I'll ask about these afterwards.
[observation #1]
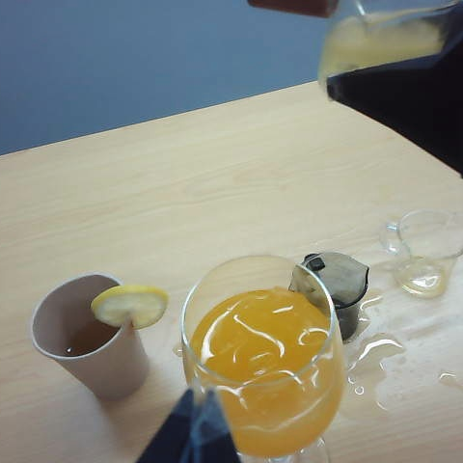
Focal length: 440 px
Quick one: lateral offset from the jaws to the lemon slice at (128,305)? 7.3 cm to the left
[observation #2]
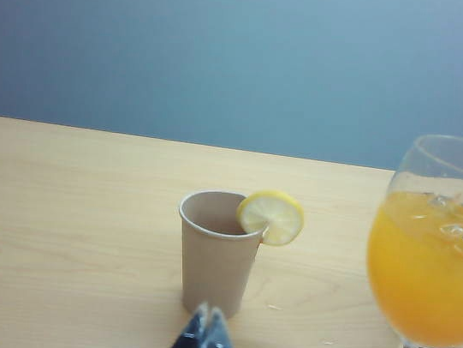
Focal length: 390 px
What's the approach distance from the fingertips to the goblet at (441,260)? about 6.4 cm
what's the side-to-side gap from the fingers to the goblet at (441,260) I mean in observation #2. 9.3 cm to the right
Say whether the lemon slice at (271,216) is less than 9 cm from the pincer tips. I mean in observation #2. no
